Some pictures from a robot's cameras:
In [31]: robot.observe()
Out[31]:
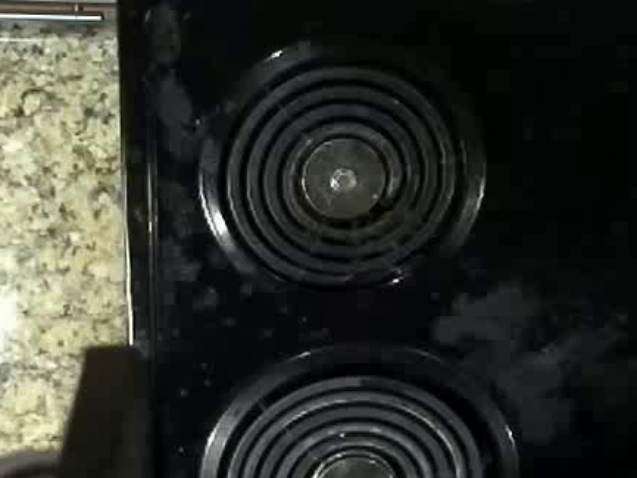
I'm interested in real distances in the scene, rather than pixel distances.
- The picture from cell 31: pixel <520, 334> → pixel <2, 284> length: 0.375 m
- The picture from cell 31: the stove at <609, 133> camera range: 0.726 m
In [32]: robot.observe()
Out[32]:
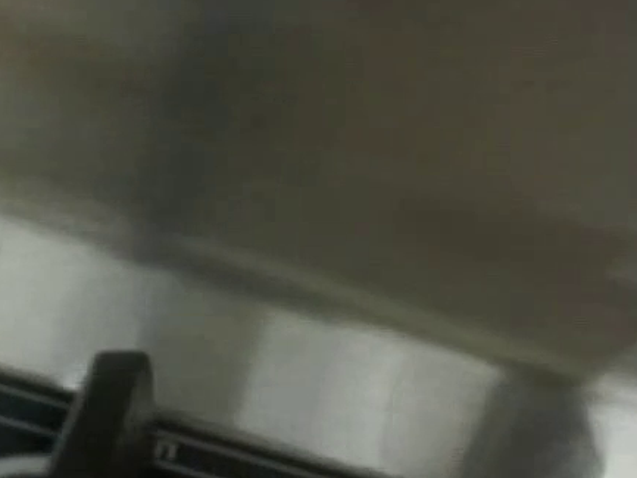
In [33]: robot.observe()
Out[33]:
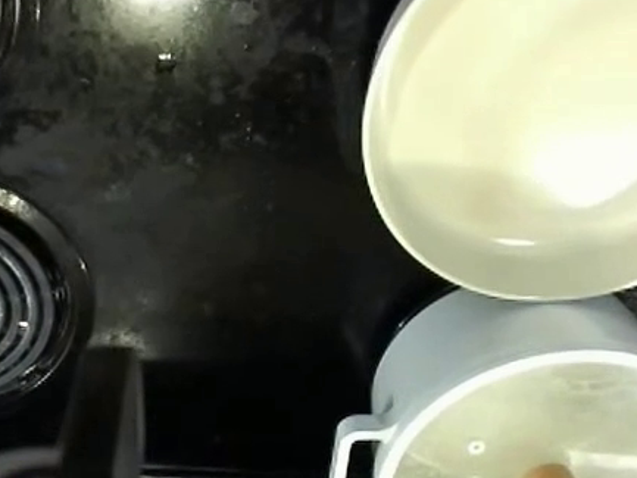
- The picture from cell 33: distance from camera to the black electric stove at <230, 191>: 0.770 m
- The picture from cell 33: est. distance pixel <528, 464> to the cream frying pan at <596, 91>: 0.273 m
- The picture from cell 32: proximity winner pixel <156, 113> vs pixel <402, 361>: pixel <156, 113>
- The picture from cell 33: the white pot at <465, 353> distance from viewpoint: 0.765 m
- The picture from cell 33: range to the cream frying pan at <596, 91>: 0.764 m
